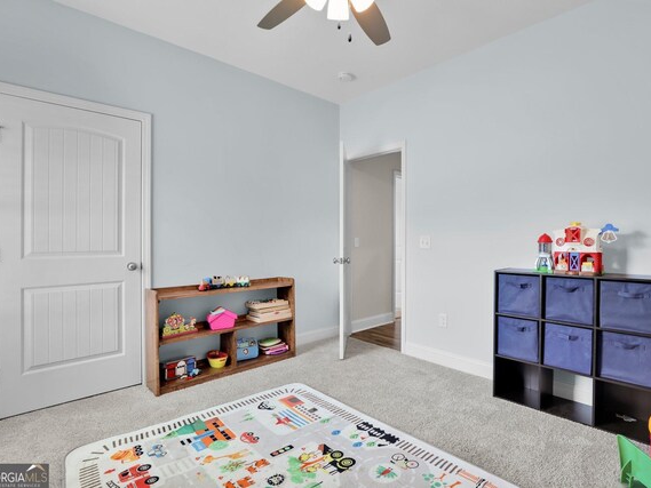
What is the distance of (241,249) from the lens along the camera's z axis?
3443 mm

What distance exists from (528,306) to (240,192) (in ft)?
8.20

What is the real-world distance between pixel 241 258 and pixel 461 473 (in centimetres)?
242

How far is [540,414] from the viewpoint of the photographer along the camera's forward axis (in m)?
2.28

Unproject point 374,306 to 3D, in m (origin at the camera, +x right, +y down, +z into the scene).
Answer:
(0.64, 0.80, 4.72)

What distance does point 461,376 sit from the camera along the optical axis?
9.61 feet

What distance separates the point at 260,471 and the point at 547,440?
5.02 ft

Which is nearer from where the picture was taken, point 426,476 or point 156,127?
point 426,476

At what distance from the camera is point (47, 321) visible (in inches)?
99.0

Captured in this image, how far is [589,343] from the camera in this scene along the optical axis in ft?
6.94

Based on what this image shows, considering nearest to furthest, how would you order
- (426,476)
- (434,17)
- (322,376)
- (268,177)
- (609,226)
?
(426,476) < (609,226) < (434,17) < (322,376) < (268,177)

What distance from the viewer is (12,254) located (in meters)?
2.39

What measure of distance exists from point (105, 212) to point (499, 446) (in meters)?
2.91

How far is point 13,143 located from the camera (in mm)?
2380

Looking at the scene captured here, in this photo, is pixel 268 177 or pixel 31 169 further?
pixel 268 177

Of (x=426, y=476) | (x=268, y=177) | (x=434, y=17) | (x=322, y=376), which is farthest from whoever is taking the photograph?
(x=268, y=177)

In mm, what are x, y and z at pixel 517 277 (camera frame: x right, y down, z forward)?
(1291, 222, 2433)

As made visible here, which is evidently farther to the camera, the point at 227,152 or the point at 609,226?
the point at 227,152

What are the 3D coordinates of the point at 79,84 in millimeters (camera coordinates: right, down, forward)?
(-1669, -1091, 2607)

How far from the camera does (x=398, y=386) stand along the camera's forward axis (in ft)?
9.00

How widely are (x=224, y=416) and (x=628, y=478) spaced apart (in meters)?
2.03

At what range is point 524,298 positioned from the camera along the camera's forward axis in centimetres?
240

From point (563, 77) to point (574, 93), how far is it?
148 mm
